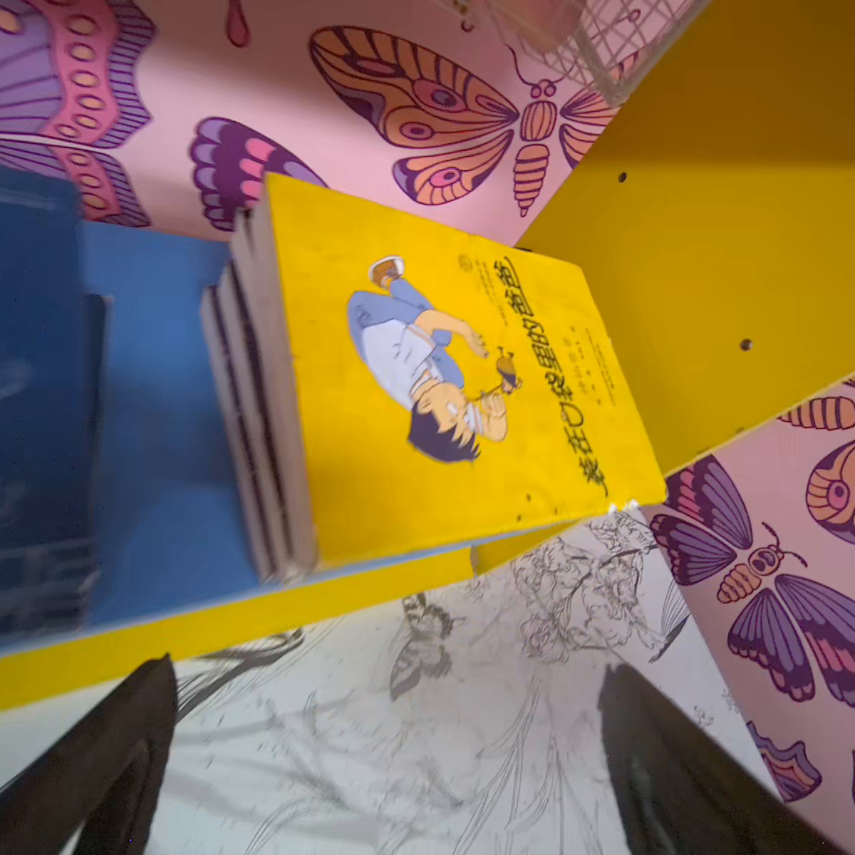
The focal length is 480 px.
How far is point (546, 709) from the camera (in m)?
0.402
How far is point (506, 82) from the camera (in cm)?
39.3
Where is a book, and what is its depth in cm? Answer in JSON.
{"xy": [429, 405], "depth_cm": 20.1}
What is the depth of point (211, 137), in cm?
36.5
